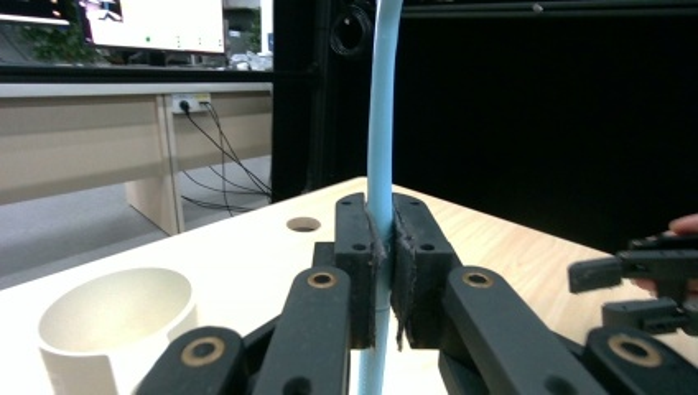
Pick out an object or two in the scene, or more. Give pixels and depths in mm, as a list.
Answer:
- thin light-blue plastic strip (382, 124): 94 mm

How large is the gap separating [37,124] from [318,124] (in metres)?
0.943

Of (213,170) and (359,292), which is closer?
(359,292)

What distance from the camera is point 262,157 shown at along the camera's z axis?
1887mm

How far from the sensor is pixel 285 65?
4.411 feet

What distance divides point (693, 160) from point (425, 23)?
0.809 metres

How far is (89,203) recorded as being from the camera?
196.5 centimetres

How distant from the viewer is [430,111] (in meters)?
1.226

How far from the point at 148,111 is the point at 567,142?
4.814 ft

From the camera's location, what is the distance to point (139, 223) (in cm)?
179.5

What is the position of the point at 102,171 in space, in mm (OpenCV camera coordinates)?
(-942, -99, 1358)

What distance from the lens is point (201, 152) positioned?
63.25 inches

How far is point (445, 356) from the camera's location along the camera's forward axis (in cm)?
7.7

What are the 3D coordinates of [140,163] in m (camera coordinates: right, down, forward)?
(-0.848, -0.139, 1.447)

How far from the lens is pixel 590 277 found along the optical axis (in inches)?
11.11

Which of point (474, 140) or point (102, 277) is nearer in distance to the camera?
point (102, 277)

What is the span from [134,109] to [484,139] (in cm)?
128.1

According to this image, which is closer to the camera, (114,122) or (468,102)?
(468,102)
